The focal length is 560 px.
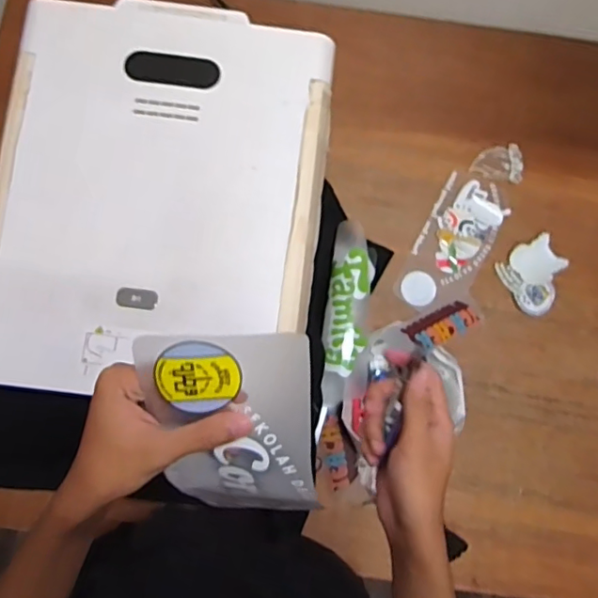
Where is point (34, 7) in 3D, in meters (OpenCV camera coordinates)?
(-0.341, -0.374, 0.719)

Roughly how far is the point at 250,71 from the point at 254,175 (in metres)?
0.141

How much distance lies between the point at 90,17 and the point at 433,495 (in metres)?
0.700

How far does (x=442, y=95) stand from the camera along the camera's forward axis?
3.190 ft

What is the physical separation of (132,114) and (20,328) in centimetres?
30.1

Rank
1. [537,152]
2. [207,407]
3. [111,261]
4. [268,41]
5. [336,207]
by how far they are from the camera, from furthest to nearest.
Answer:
[537,152], [336,207], [268,41], [111,261], [207,407]

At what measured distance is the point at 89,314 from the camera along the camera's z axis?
649 mm

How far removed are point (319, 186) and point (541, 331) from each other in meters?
0.419

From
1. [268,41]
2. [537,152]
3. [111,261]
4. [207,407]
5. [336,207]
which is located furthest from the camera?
[537,152]

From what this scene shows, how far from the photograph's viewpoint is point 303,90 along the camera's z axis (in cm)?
73.5

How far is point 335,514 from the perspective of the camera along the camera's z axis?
30.67 inches

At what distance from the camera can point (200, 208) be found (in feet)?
2.252

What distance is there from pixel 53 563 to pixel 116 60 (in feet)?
1.985

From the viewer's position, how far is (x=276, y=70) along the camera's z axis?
73.5cm

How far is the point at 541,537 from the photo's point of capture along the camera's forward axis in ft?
2.667

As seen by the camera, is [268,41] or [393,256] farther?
[393,256]

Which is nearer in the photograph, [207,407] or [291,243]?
[207,407]

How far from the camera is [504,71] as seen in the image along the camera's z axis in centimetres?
98.2

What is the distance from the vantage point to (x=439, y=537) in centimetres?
43.0

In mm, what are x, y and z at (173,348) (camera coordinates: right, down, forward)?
(-76, 30, 327)

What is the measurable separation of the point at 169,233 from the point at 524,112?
2.082ft

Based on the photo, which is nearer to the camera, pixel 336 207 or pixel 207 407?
pixel 207 407

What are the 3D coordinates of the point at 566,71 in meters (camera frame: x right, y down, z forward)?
(0.436, -0.370, 0.980)
